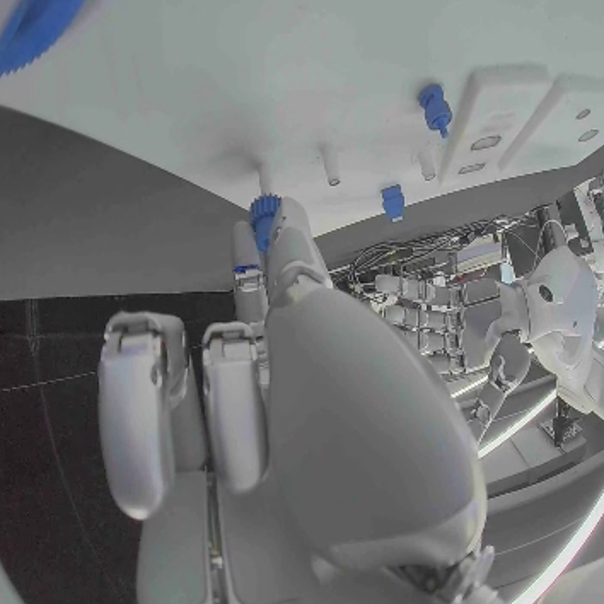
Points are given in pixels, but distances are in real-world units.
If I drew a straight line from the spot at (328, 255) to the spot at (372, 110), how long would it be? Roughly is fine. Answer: 34 cm
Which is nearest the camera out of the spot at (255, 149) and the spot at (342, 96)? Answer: the spot at (342, 96)
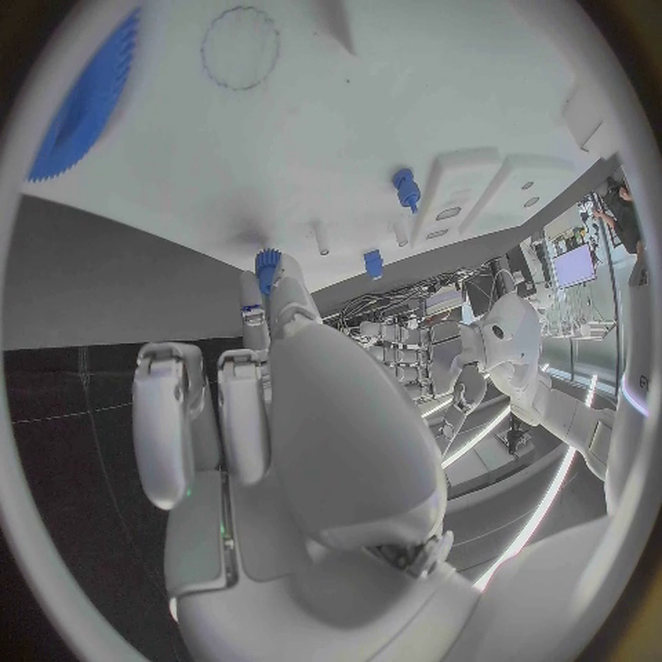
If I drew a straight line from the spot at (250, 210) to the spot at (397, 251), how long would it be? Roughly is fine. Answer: 19 cm
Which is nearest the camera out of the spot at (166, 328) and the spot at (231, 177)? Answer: the spot at (231, 177)
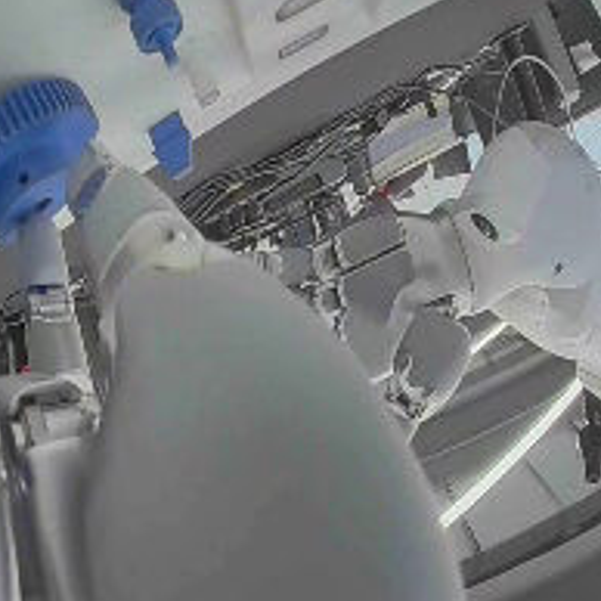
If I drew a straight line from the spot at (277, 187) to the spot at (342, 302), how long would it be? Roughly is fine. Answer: 34 cm
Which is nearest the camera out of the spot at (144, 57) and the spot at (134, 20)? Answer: the spot at (134, 20)
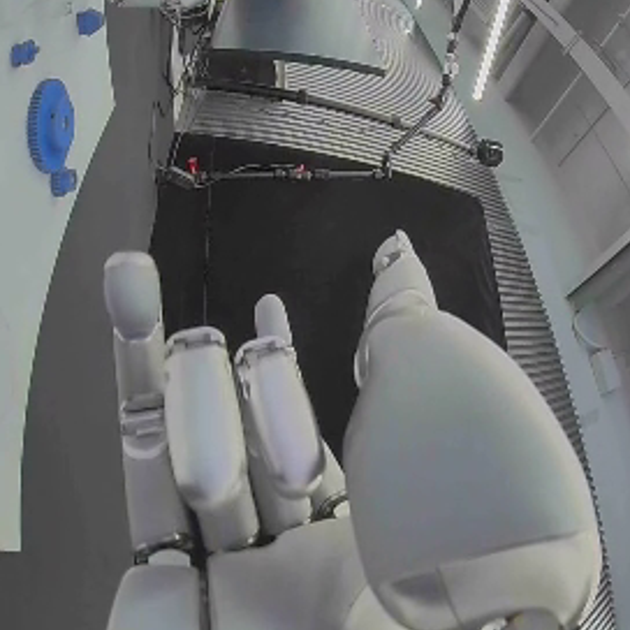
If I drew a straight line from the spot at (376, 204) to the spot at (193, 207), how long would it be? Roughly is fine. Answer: 72 cm
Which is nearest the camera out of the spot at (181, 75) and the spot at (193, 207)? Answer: the spot at (181, 75)
